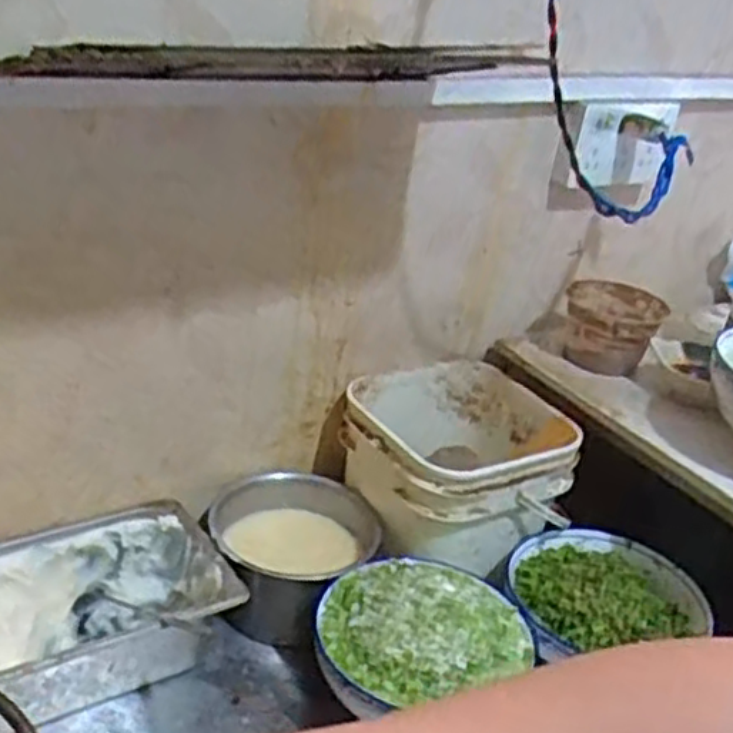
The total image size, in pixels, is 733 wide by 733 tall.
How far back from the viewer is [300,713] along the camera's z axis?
0.88 metres

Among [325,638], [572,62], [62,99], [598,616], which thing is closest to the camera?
[62,99]

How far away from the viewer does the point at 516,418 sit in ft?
3.44

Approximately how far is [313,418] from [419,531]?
0.629ft

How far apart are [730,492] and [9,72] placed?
71.9cm

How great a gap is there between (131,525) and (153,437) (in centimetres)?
9.5

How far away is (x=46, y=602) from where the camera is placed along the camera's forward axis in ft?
2.81

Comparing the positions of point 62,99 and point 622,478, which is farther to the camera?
point 622,478

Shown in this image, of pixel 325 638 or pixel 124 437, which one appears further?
pixel 124 437

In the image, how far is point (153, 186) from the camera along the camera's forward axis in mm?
781

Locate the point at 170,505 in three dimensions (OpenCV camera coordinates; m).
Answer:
(-0.204, 0.145, 0.932)

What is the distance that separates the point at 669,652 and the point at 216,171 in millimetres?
599

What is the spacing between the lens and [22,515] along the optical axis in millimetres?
852

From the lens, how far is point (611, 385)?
1.03m

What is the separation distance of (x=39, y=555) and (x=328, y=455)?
0.37m

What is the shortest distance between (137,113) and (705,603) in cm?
72.3

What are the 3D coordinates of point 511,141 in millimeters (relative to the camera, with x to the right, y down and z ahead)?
(143, -222, 940)

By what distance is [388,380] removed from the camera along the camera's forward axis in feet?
3.44

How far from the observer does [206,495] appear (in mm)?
969

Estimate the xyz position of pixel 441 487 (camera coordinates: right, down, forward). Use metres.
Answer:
(0.072, 0.116, 0.877)

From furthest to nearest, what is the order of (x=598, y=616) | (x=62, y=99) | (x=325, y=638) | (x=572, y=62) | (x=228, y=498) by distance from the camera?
(x=572, y=62) → (x=228, y=498) → (x=598, y=616) → (x=325, y=638) → (x=62, y=99)

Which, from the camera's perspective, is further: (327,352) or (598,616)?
(327,352)

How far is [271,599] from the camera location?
2.854 ft
